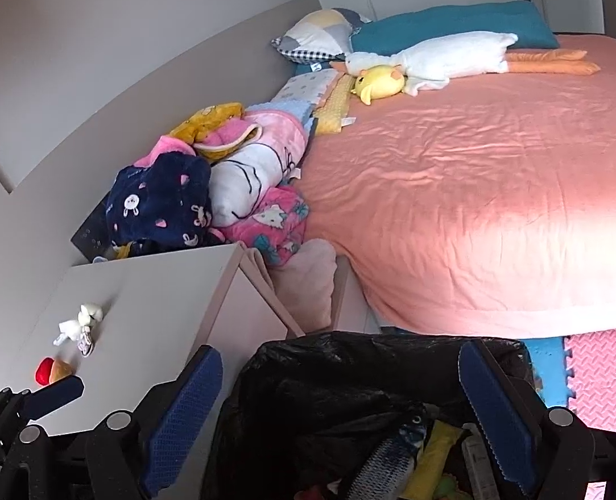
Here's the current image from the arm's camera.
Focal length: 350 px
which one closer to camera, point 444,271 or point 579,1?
Point 444,271
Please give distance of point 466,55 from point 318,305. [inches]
45.1 inches
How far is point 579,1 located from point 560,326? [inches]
148.7 inches
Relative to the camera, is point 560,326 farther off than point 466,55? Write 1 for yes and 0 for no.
0
